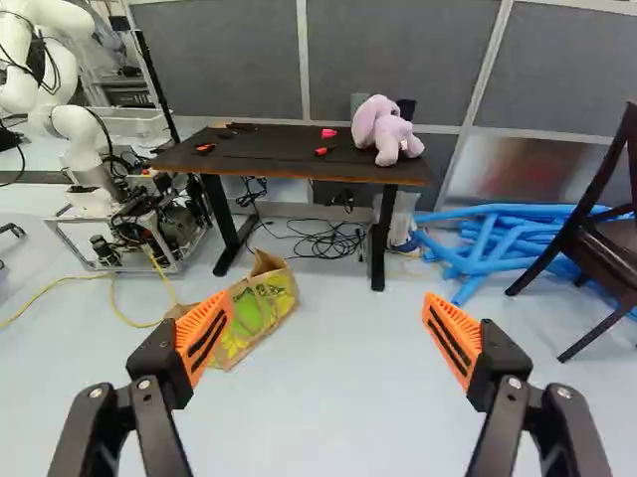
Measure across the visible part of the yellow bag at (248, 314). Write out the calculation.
Real size ≈ 49.4 cm
Opposite edges: (212, 366), (286, 263)
Size in the image = sqrt((286 - 212)^2 + (366 - 263)^2) = 127 px
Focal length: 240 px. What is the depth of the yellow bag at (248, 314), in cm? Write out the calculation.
Depth = focal length * real size / size in the image = 240 * 49.4 / 127 = 93.4 cm
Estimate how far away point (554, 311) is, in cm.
114.8
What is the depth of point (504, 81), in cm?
110.3
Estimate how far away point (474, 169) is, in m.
1.375
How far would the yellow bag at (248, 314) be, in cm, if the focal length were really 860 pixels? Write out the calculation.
Depth = focal length * real size / size in the image = 860 * 49.4 / 127 = 334.5 cm
